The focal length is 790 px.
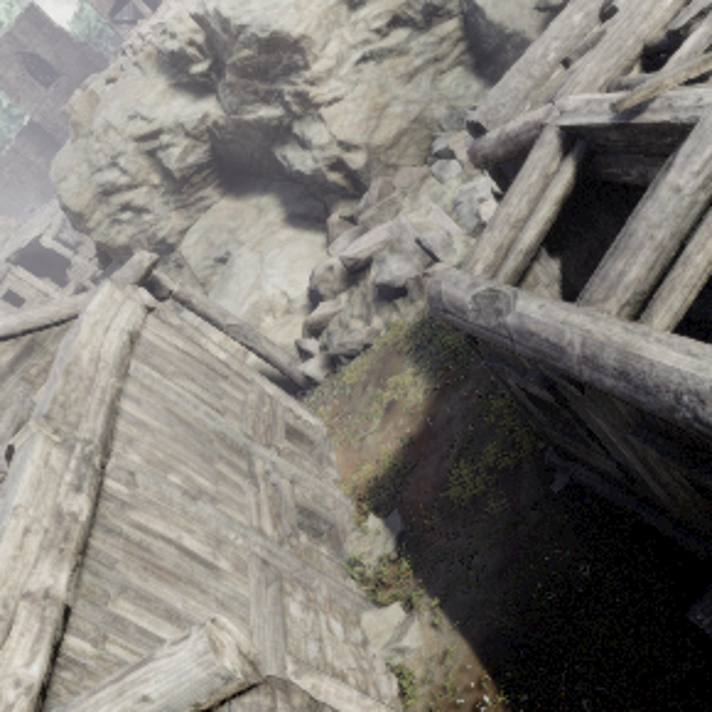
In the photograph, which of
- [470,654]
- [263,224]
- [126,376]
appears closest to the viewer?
[470,654]

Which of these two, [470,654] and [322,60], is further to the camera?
[322,60]

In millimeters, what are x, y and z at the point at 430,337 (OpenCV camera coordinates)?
(1333, -308, 14188)

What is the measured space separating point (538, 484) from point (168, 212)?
15.1m

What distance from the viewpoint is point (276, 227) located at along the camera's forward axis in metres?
20.3

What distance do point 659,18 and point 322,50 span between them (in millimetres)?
10658

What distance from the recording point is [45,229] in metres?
36.7

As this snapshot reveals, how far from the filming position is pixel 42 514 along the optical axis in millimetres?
7390

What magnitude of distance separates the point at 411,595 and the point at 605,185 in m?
5.75

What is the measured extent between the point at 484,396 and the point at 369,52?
9.53 meters

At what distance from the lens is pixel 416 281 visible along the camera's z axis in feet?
48.1

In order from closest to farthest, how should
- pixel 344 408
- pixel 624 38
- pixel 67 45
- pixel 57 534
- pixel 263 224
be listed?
1. pixel 57 534
2. pixel 624 38
3. pixel 344 408
4. pixel 263 224
5. pixel 67 45

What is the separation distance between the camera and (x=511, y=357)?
747 centimetres

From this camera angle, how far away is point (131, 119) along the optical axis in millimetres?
21165

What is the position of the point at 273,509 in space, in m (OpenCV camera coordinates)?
(-1.17, 2.17, 10.95)

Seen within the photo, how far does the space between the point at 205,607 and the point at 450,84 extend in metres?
13.2

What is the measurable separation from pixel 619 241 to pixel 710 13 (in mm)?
2778

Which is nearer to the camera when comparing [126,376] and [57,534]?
[57,534]

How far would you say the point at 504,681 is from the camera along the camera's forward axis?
27.9 feet

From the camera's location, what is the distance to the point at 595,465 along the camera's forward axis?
814 centimetres

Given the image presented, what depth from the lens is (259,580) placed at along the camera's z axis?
910 centimetres

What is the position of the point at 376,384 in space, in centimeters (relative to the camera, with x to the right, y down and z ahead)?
(37, 54, 1453)
